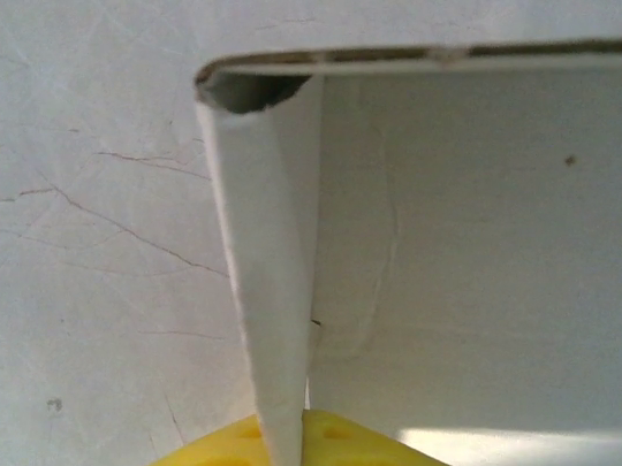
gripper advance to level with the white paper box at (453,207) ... 5.0cm
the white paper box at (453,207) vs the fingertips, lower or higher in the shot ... higher
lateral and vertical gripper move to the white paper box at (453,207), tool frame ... 4.4cm to the right, then 3.2cm up
